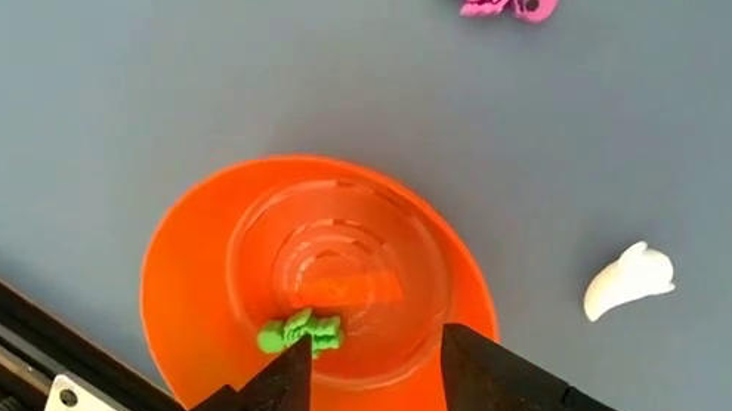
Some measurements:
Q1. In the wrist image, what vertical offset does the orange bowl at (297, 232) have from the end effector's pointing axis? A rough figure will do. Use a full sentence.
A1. In tool coordinates, the vertical delta from the gripper's pointing axis to the orange bowl is 3 millimetres up.

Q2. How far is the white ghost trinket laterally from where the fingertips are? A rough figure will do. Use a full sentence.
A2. Lining my fingers up with the white ghost trinket takes a sideways move of 92 millimetres to the right.

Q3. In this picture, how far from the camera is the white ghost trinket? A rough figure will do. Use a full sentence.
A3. The white ghost trinket is at a depth of 156 millimetres.

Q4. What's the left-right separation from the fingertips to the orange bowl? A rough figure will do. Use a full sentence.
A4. Centering the tool tip on the orange bowl calls for a sideways translation of 19 millimetres to the left.

